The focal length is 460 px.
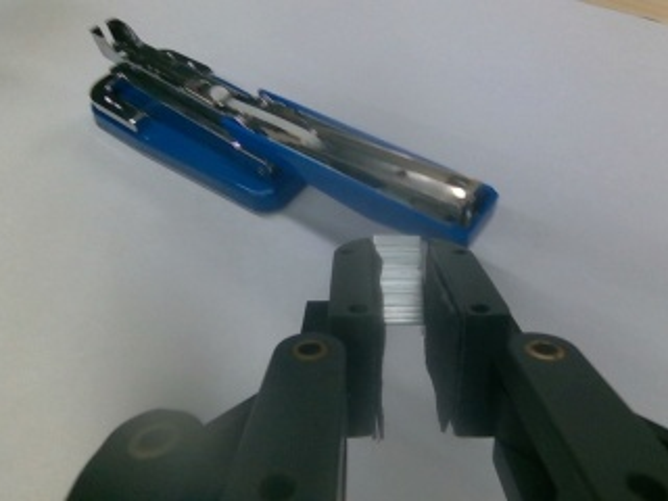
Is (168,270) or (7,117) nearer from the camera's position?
(168,270)

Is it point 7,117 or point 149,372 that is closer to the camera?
point 149,372

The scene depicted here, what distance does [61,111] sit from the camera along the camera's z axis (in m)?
0.258

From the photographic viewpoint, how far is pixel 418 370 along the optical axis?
5.95 inches

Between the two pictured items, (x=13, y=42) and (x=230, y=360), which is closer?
(x=230, y=360)

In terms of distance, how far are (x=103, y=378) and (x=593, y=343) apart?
0.170m

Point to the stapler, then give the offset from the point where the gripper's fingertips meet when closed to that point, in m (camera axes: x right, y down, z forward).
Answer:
(293, 157), offset (-0.030, -0.042, 0.064)

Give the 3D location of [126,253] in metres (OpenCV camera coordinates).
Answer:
(-0.086, 0.001, 0.194)

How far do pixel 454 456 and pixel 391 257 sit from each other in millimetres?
77

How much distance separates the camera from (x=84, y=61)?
287 millimetres

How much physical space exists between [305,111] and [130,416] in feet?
0.425

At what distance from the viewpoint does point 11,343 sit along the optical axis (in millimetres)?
175

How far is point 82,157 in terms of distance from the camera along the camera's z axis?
0.765 feet

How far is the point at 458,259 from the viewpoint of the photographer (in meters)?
0.091

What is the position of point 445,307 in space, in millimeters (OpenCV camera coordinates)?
(20, 10, 79)

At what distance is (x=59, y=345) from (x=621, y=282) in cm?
20.9

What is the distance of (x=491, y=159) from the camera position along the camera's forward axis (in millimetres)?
204

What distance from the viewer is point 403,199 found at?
0.494 feet
